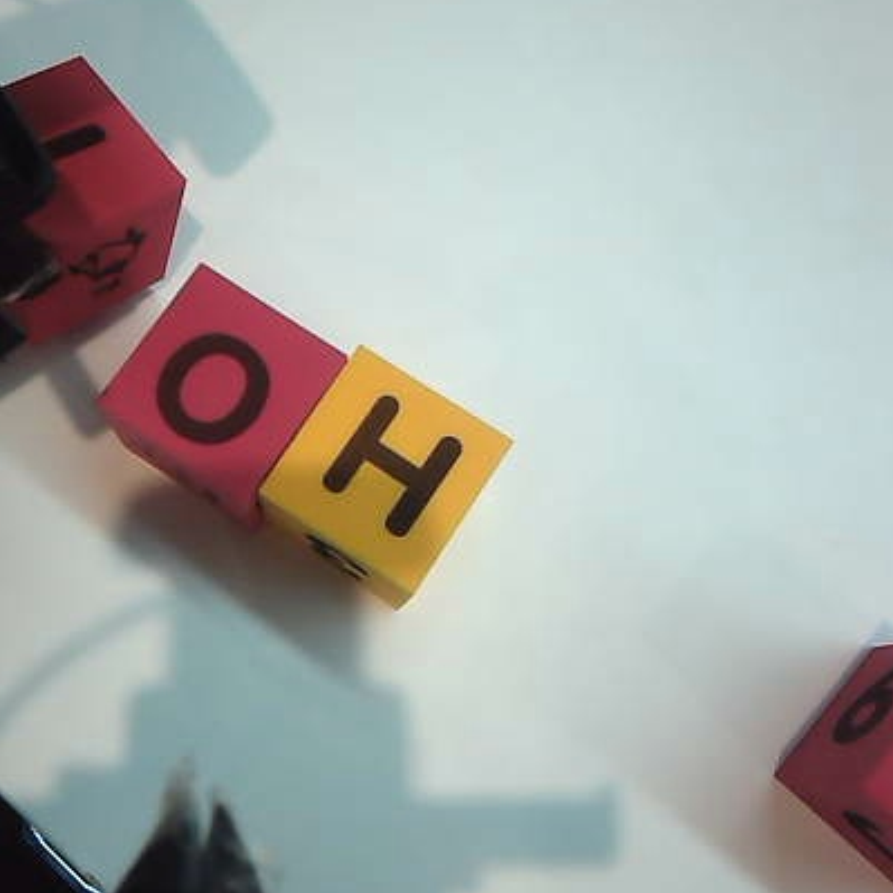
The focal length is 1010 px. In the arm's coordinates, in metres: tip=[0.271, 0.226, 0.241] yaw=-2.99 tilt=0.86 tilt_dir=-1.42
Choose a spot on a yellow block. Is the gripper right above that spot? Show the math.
Yellow block: pixel (386, 466)
Where the gripper would land: (271, 776)
Gap right in the image ≈ 0.030 m
Gap up in the image ≈ 0.079 m
Image right, in the arm's axes = (cos(yaw), sin(yaw)) = (cos(-2.99), sin(-2.99)) = (-0.989, -0.151)
Image up, in the arm's axes = (-sin(yaw), cos(yaw)) = (0.151, -0.989)
Move = gap right × image right + gap up × image up = 0.030 × (-0.989, -0.151) + 0.079 × (0.151, -0.989) = (-0.018, -0.083) m
Goal = tip + move = (0.271, 0.226) + (-0.018, -0.083) = (0.253, 0.143) m
Distance to move = √((-0.018)² + (-0.083)²) = 0.085 m
Lined up (within 0.02 m)? 0.085 ≥ 0.02, so no
